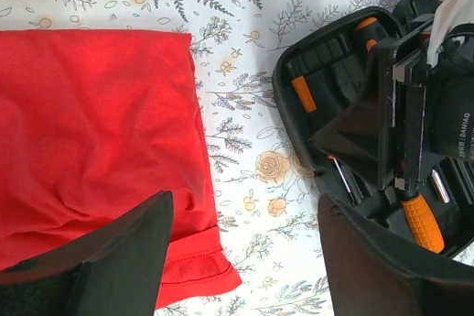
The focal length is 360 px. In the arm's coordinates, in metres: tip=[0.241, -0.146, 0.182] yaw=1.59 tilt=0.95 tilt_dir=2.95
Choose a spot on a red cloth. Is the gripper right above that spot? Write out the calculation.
Red cloth: pixel (80, 121)
Spot straight below the gripper: (201, 185)
Error right in the image ≈ -0.088 m
Error up in the image ≈ 0.049 m
Image right, in the arm's axes = (cos(yaw), sin(yaw)) = (cos(1.59), sin(1.59)) = (-0.019, 1.000)
Image up, in the arm's axes = (-sin(yaw), cos(yaw)) = (-1.000, -0.019)
Move = error right × image right + error up × image up = -0.088 × (-0.019, 1.000) + 0.049 × (-1.000, -0.019) = (-0.047, -0.089) m
Goal = tip + move = (0.241, -0.146) + (-0.047, -0.089) = (0.194, -0.235) m
Distance to move = √((-0.047)² + (-0.089)²) = 0.101 m
Lined up (within 0.02 m)? 0.101 ≥ 0.02, so no
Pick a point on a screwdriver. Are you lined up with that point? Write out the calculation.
Screwdriver: pixel (370, 30)
Spot straight below the gripper: (201, 185)
Error right in the image ≈ 0.156 m
Error up in the image ≈ 0.140 m
Image right, in the arm's axes = (cos(yaw), sin(yaw)) = (cos(1.59), sin(1.59)) = (-0.019, 1.000)
Image up, in the arm's axes = (-sin(yaw), cos(yaw)) = (-1.000, -0.019)
Move = error right × image right + error up × image up = 0.156 × (-0.019, 1.000) + 0.140 × (-1.000, -0.019) = (-0.143, 0.153) m
Goal = tip + move = (0.241, -0.146) + (-0.143, 0.153) = (0.098, 0.007) m
Distance to move = √((-0.143)² + 0.153²) = 0.209 m
Lined up (within 0.02 m)? 0.209 ≥ 0.02, so no
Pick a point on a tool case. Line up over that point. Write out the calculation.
Tool case: pixel (328, 57)
Spot straight below the gripper: (201, 185)
Error right in the image ≈ 0.122 m
Error up in the image ≈ 0.117 m
Image right, in the arm's axes = (cos(yaw), sin(yaw)) = (cos(1.59), sin(1.59)) = (-0.019, 1.000)
Image up, in the arm's axes = (-sin(yaw), cos(yaw)) = (-1.000, -0.019)
Move = error right × image right + error up × image up = 0.122 × (-0.019, 1.000) + 0.117 × (-1.000, -0.019) = (-0.119, 0.120) m
Goal = tip + move = (0.241, -0.146) + (-0.119, 0.120) = (0.122, -0.026) m
Distance to move = √((-0.119)² + 0.120²) = 0.169 m
Lined up before moving (within 0.02 m)? 0.169 ≥ 0.02, so no
